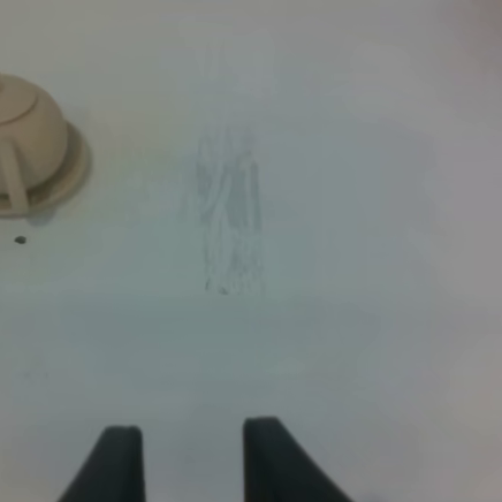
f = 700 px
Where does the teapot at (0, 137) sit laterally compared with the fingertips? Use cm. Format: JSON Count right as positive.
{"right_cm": -9.4}
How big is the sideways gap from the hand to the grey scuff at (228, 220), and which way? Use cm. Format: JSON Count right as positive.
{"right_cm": 5.4}
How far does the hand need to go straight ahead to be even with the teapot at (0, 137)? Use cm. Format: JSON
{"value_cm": 34.9}
